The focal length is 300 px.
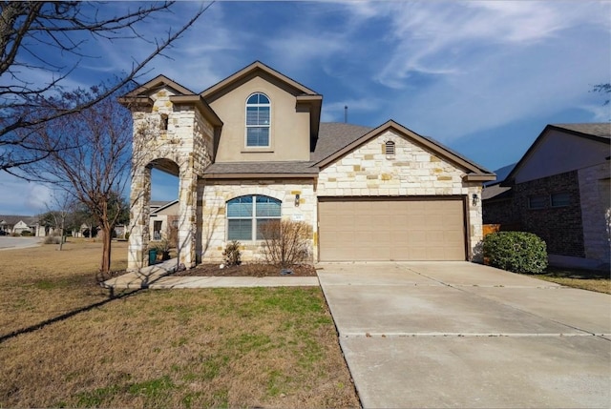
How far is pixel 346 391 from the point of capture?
2.99 meters

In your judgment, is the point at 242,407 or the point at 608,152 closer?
the point at 242,407

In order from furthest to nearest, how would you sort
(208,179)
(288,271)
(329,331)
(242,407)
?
(208,179)
(288,271)
(329,331)
(242,407)

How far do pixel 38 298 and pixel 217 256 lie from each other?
5.51m

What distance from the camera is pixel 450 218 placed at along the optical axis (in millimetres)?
11961

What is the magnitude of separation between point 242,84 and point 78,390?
12.7m

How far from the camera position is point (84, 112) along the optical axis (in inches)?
348

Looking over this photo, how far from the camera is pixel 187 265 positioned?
10.4m

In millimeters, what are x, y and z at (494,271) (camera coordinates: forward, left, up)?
(9883, -6231, -2208)

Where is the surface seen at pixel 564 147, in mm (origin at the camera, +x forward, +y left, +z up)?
(12805, -11098, 2453)

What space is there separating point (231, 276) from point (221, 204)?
3377 millimetres

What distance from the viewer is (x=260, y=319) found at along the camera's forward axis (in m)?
5.15

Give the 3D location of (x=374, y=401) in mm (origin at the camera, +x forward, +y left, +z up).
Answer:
(2727, -631, -1802)

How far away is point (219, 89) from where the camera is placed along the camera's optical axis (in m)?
13.1

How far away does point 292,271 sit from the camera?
32.4 ft

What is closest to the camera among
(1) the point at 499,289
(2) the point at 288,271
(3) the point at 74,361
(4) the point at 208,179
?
(3) the point at 74,361

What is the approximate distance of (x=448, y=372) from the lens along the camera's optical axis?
3268 millimetres

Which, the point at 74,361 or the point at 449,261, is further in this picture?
the point at 449,261

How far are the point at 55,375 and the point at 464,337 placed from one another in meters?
5.14

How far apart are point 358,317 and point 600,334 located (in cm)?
350

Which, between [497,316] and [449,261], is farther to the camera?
[449,261]

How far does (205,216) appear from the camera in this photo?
11789mm

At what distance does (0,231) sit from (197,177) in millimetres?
95830
